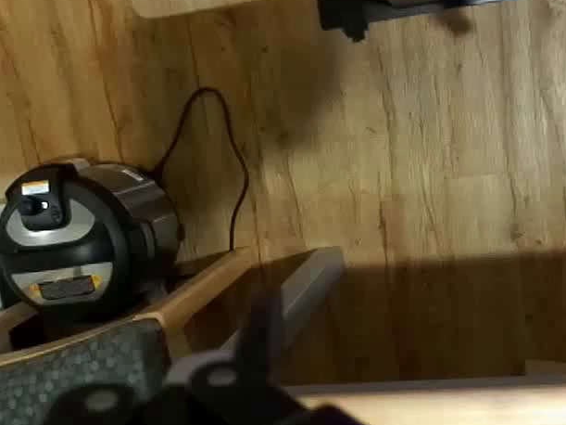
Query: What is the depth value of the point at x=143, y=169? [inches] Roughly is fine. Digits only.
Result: 58
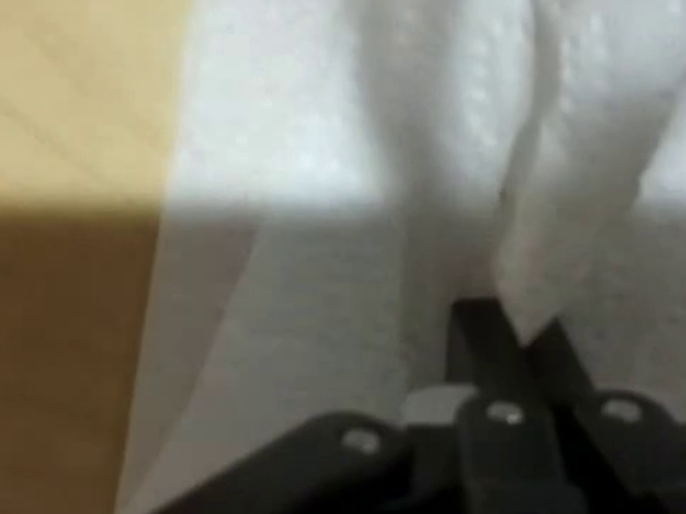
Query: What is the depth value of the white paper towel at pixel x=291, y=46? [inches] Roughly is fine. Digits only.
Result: 7
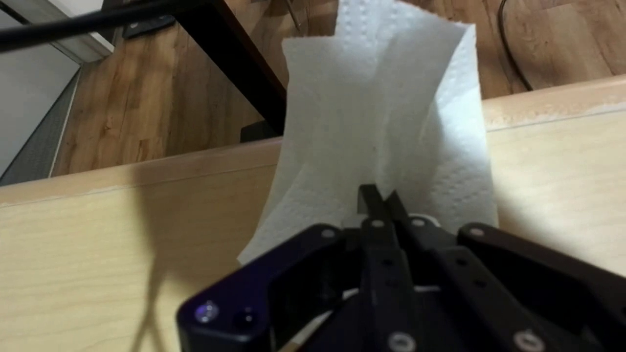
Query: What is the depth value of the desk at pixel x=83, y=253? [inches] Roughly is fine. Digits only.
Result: 9
